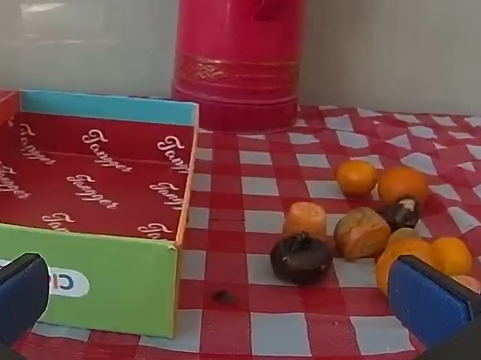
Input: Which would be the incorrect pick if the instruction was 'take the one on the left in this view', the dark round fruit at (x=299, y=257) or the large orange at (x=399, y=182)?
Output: The large orange
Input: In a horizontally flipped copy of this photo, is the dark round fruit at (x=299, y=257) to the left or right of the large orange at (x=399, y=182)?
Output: Right
